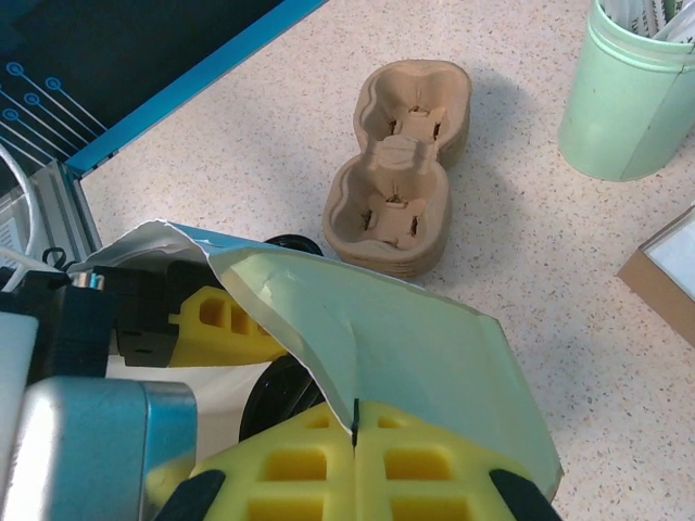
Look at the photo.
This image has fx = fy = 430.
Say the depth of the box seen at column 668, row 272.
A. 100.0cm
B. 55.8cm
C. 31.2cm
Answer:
C
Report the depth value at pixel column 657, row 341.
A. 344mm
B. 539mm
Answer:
A
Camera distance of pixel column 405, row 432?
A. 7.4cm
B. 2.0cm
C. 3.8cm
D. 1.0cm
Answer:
A
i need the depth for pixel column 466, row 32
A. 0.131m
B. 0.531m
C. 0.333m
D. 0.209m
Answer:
B
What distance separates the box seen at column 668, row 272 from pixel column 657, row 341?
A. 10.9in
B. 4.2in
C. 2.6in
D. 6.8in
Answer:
C
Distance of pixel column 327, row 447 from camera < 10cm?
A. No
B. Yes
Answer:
B
